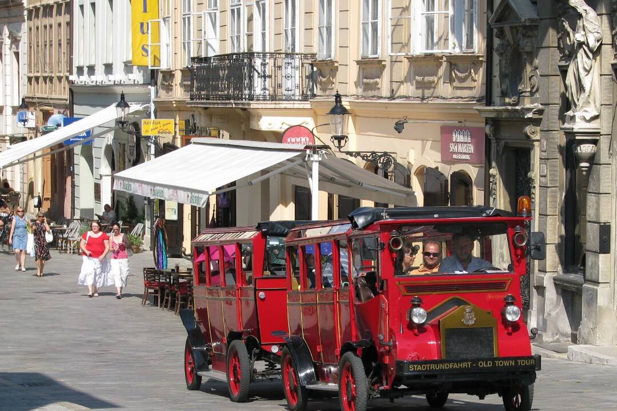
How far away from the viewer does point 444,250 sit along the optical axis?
1040 cm

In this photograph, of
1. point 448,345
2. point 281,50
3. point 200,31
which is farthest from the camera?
point 200,31

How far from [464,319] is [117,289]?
16613 mm

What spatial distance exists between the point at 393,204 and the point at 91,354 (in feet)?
19.1

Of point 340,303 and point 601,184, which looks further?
point 601,184

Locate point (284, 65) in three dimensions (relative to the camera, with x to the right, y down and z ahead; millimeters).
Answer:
(-513, -3035, 27484)

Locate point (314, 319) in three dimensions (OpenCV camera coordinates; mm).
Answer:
(57, 1077, 12000)

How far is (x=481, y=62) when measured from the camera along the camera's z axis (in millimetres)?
20312

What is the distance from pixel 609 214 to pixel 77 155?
33135 mm

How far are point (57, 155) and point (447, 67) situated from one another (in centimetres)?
3173

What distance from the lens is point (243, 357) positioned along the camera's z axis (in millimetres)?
13188

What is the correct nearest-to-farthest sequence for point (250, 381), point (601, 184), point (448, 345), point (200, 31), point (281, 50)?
point (448, 345) < point (250, 381) < point (601, 184) < point (281, 50) < point (200, 31)

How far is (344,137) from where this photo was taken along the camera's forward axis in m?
22.1

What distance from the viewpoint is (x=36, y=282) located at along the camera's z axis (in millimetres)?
29422

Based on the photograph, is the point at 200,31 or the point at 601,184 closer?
the point at 601,184

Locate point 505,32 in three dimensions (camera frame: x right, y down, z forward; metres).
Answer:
(2.94, -2.58, 18.97)

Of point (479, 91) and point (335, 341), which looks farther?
point (479, 91)

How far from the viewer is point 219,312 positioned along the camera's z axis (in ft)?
47.3

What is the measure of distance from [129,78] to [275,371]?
28.5 m

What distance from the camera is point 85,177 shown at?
47.0 m

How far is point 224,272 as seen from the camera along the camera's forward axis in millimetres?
14344

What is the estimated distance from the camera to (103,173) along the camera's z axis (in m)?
44.3

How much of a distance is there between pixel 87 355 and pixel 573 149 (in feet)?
23.6
